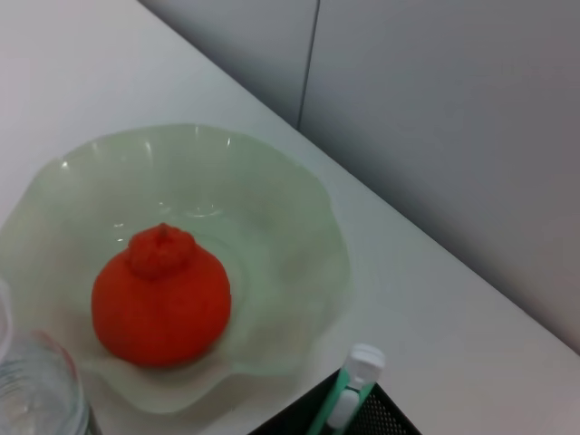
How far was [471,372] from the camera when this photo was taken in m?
0.37

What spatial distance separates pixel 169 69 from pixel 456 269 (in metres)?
0.34

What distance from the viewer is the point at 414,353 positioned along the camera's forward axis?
37.8cm

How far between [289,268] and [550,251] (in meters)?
0.20

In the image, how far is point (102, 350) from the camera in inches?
13.63

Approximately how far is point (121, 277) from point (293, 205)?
0.14 meters

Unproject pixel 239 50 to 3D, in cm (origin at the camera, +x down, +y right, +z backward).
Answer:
(-17.1, -5.7, -55.8)

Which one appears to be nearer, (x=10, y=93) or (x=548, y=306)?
(x=548, y=306)

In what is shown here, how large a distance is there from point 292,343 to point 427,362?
0.10 meters

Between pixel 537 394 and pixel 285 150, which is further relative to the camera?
pixel 285 150

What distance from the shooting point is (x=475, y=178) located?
0.43m

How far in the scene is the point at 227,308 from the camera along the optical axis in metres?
0.34

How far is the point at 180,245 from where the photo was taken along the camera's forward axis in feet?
1.04

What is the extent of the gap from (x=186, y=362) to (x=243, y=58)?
0.33m

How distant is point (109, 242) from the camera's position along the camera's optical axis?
1.293 feet

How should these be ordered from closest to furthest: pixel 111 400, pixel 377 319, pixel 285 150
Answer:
1. pixel 111 400
2. pixel 377 319
3. pixel 285 150

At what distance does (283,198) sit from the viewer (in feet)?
1.32

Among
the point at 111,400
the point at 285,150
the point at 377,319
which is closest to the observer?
the point at 111,400

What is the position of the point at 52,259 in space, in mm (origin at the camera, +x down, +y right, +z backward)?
(26, -157, -355)

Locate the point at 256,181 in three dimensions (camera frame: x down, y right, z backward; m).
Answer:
(-0.028, -0.030, -0.410)

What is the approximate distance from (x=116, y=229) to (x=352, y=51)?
0.24 m

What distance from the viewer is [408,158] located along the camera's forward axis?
1.532ft

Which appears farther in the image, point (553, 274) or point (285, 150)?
point (285, 150)
